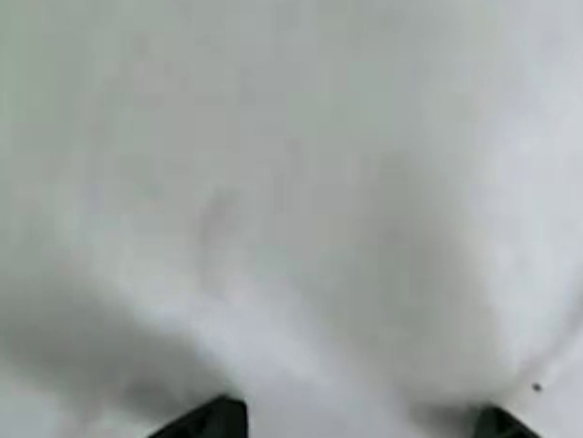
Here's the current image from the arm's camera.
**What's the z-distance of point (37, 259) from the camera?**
12.4 centimetres

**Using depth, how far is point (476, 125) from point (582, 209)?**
1.9 centimetres

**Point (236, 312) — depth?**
12.7 centimetres

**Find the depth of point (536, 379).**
13.1 centimetres

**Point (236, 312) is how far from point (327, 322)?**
1.4 centimetres

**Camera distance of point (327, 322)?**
12.7 centimetres

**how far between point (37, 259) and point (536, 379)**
7.6 centimetres

